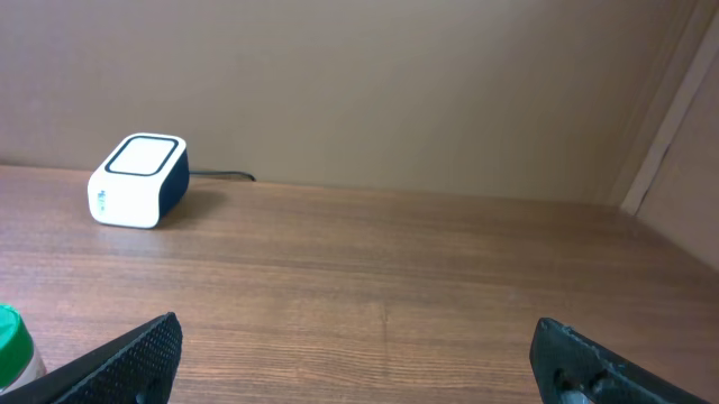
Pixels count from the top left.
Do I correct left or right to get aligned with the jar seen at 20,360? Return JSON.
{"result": "left"}
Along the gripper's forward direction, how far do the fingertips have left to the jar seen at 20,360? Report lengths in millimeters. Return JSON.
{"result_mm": 75}
